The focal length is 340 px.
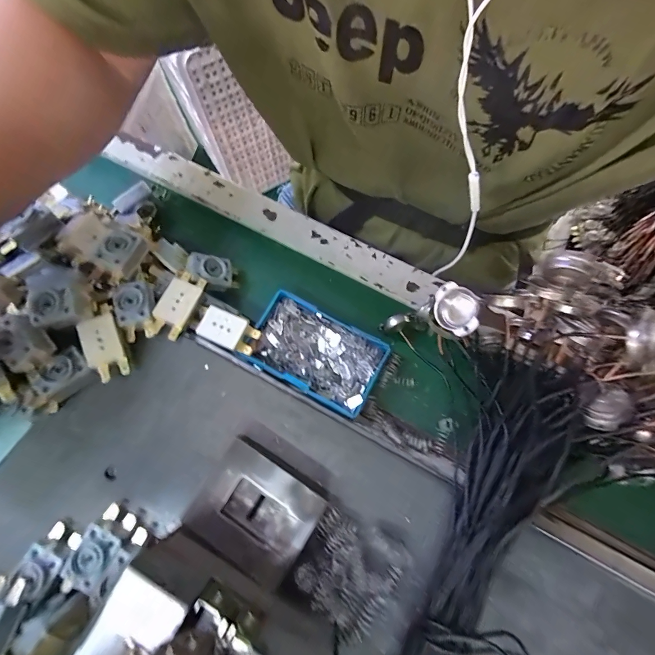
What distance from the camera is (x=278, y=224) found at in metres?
0.353

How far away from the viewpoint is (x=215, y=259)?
31.7 cm

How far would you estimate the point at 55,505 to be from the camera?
0.257 metres

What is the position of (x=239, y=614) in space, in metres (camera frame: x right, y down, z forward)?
(-0.048, 0.157, 0.185)

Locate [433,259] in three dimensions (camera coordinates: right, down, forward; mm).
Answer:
(110, -71, 353)

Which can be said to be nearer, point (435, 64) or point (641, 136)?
point (641, 136)

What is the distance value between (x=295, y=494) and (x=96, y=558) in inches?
5.62

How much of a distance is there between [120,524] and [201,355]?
13.4cm

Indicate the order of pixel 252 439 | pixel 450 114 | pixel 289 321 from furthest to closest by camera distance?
pixel 289 321 > pixel 252 439 > pixel 450 114

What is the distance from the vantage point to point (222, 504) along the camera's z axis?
0.774ft

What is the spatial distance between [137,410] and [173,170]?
0.841 feet

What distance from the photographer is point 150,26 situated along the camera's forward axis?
0.240 meters

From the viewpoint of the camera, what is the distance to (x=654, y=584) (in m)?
0.256

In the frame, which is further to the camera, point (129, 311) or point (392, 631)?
point (129, 311)

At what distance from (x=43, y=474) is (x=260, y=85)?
35.4cm

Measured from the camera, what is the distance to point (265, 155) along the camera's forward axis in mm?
1045

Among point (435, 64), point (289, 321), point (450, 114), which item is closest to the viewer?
point (435, 64)

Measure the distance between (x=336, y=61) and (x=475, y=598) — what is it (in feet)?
1.145

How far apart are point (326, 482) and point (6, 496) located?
0.800ft

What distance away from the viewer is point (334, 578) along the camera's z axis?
230 millimetres

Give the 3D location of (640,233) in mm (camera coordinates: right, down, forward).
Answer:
(539, -161, 584)

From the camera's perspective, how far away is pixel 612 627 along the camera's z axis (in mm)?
231
